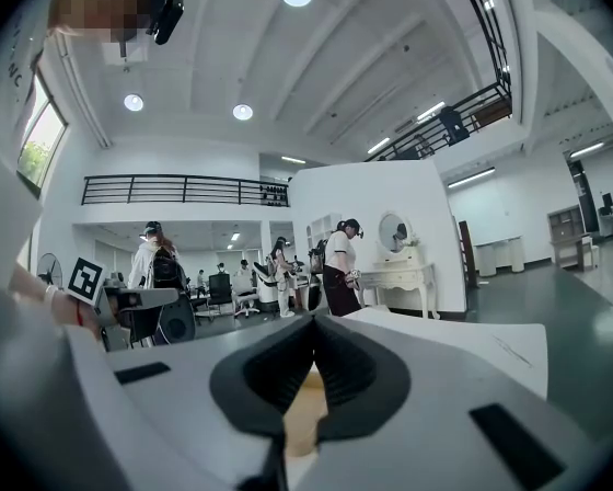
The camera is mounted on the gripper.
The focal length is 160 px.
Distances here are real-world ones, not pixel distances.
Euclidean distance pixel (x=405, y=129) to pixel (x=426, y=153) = 3.25 meters.
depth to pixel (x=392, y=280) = 1.84 meters.
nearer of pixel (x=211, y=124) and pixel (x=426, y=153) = Pixel (x=426, y=153).
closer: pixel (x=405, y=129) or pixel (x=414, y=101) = Pixel (x=414, y=101).
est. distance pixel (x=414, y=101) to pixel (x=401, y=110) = 0.58 meters.
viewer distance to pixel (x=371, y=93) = 3.89 meters.
